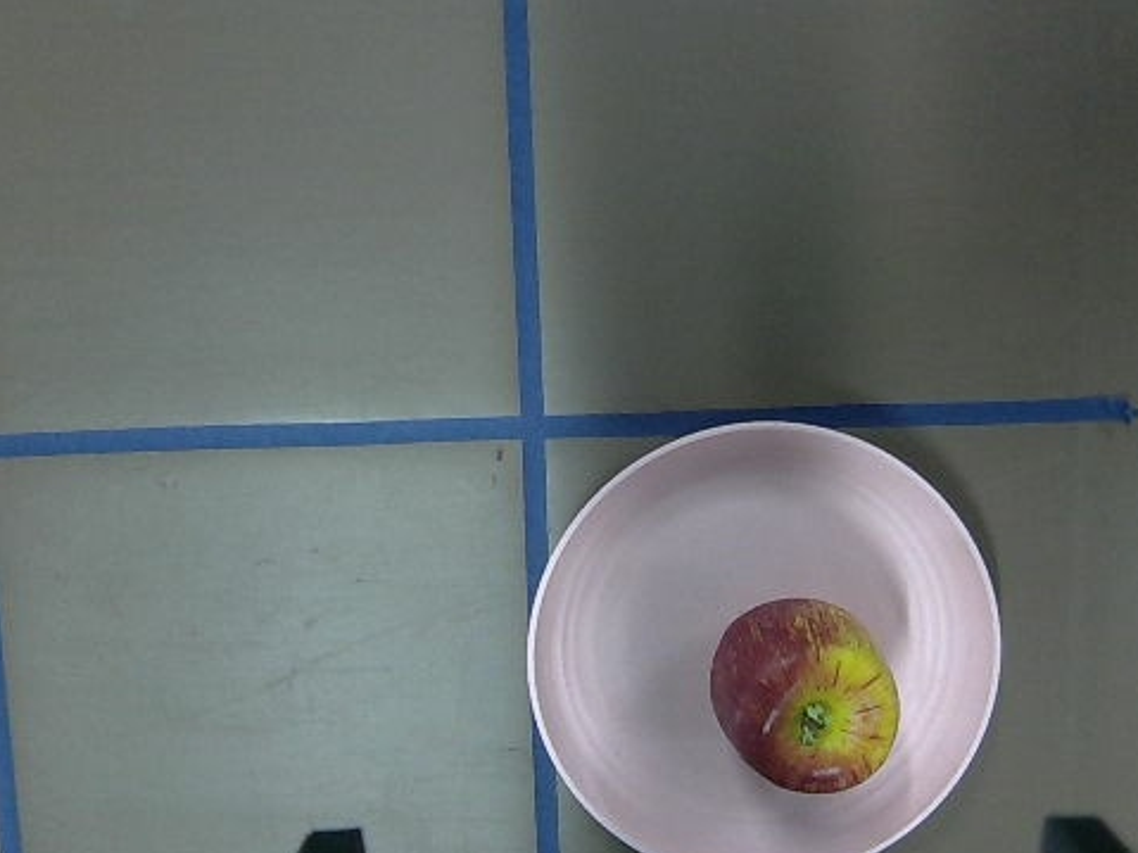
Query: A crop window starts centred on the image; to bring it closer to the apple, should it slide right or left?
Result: Right.
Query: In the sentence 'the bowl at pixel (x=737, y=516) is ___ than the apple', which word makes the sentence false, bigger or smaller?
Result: Smaller.
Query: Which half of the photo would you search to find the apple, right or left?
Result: Right.
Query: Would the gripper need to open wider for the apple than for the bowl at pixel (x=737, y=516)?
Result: No.
